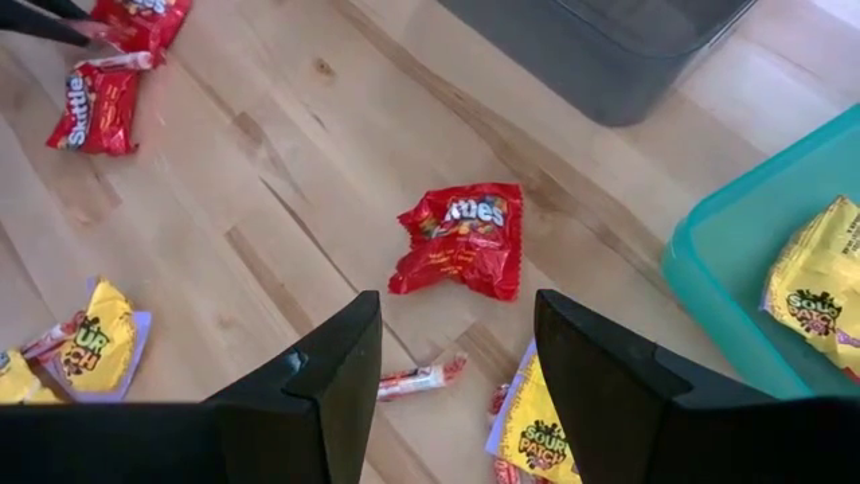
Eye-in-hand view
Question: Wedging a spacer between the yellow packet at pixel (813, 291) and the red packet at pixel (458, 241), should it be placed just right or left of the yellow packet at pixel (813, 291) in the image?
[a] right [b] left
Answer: [b]

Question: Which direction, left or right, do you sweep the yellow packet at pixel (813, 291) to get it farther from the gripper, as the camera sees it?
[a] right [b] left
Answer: [a]

